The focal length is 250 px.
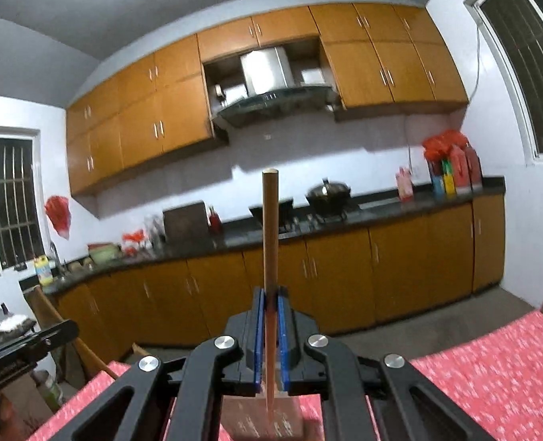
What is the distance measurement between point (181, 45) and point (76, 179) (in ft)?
5.12

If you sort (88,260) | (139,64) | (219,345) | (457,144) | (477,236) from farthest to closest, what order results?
(88,260) → (139,64) → (457,144) → (477,236) → (219,345)

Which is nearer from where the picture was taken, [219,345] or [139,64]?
[219,345]

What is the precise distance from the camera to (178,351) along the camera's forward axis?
1.61 metres

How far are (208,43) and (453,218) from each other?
2.15m

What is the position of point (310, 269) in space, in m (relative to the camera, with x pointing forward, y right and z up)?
(1.422, 0.232, -0.290)

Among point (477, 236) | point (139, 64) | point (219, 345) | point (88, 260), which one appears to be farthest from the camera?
point (88, 260)

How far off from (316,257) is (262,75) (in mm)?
1324

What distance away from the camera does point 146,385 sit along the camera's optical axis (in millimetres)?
50

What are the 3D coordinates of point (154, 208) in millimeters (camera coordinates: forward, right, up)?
(2125, -1099, 121)

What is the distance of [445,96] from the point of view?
4.421 feet

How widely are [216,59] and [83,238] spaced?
2075 millimetres

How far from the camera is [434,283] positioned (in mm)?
1335

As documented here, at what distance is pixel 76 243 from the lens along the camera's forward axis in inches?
72.87

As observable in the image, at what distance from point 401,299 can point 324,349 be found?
1.62 m

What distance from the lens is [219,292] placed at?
4.943 feet

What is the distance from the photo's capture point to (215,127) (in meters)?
1.65

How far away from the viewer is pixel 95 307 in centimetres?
137.3

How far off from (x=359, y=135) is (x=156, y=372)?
206.1 centimetres

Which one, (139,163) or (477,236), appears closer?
(477,236)

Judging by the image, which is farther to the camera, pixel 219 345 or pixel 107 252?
pixel 107 252

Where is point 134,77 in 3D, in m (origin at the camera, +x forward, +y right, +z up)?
(1.603, -1.164, 1.245)

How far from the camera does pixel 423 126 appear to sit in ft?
5.70
